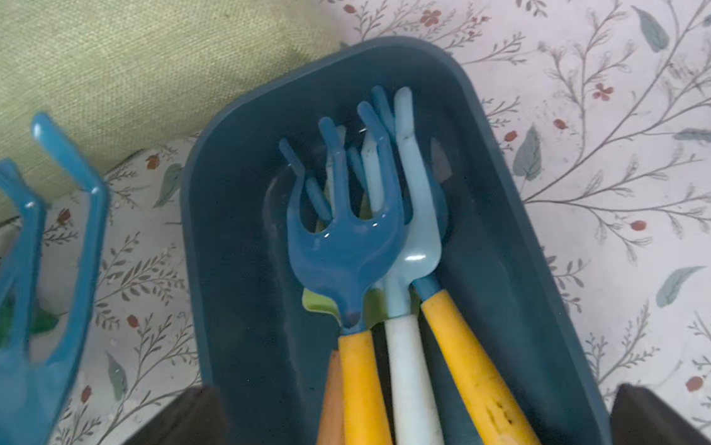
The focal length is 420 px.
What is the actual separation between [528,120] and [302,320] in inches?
7.19

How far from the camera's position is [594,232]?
228 mm

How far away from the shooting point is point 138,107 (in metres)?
0.250

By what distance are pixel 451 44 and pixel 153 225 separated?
9.58 inches

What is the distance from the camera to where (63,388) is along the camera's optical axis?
0.144 m

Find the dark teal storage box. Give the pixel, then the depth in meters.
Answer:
(221, 302), 0.238 meters

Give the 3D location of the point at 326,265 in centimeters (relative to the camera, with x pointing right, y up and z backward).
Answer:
(-1.4, -2.1, -24.2)

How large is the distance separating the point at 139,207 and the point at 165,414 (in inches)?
10.74

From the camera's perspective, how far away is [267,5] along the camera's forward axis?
0.233 meters

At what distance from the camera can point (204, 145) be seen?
0.799 ft

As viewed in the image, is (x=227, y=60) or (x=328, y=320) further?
(x=328, y=320)

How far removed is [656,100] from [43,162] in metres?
0.363

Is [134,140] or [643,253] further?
[134,140]

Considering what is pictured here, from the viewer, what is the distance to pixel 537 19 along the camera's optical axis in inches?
10.27

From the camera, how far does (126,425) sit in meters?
0.303

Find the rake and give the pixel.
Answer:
(7, 393)

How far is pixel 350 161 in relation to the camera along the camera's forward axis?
0.853 feet

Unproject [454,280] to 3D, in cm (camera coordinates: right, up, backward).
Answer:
(6.0, -3.1, -24.8)
